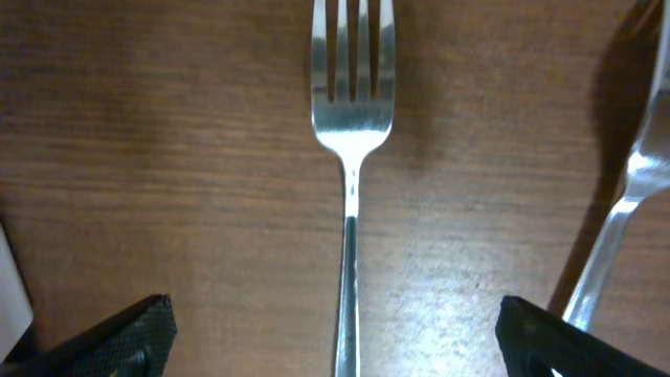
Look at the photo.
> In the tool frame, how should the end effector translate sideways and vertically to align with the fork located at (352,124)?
To line the gripper up with the fork located at (352,124) in its own frame, it should move 0.007 m right and 0.044 m up.
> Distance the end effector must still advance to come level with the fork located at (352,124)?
Depth-wise, along the approach, the fork located at (352,124) lies in front of the fingers by 0.038 m.
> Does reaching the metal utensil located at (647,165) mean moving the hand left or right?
To grasp the metal utensil located at (647,165), the jaws have to slide right.
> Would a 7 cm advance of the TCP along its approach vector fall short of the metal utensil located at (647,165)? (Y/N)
N
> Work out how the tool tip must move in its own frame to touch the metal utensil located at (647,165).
In the end effector's own frame, reaching the metal utensil located at (647,165) takes a move of 0.103 m right, 0.032 m up and 0.031 m forward.
